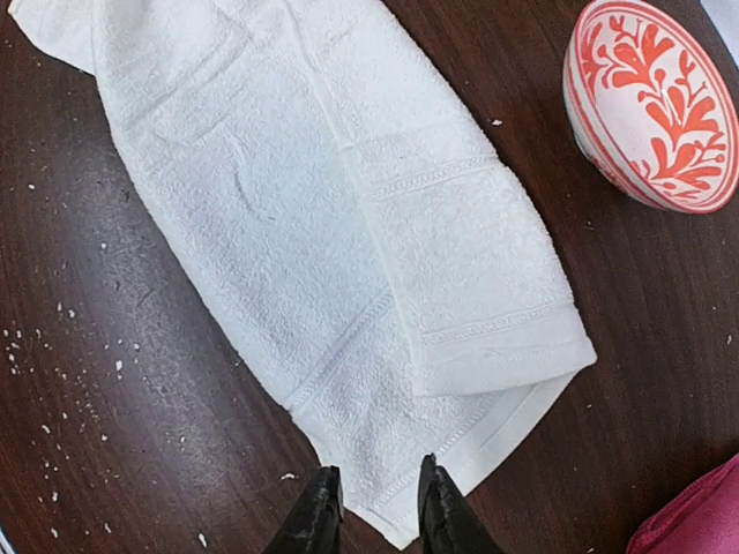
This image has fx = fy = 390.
Q: If this picture were projected onto a translucent screen, which side would the pink cloth seen at (673,528) be on for someone watching from behind it: left or right? Return JSON.
A: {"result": "left"}
Q: Hit the bowl seen at (648,98) from its left side, as seen in the image: would it move toward the picture's middle? Return JSON.
A: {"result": "no"}
